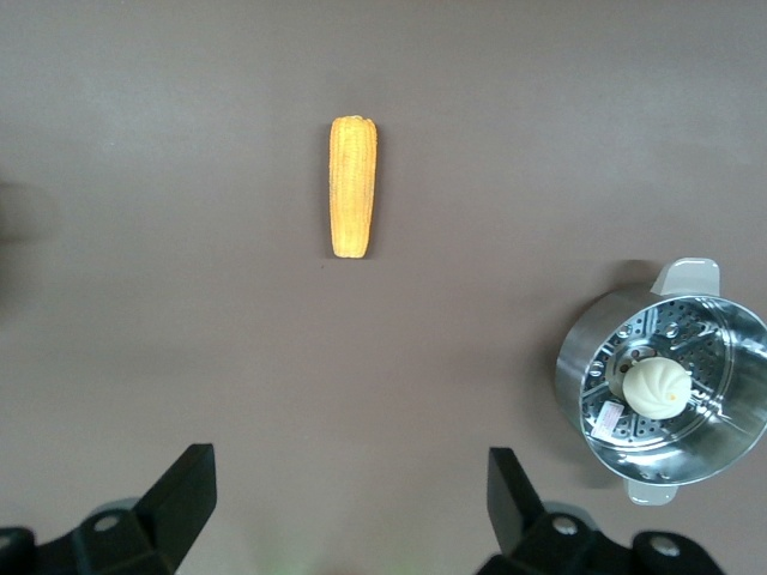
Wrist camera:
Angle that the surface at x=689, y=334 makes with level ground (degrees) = 1
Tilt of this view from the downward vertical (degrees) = 13
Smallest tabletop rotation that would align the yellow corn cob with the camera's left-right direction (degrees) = 89
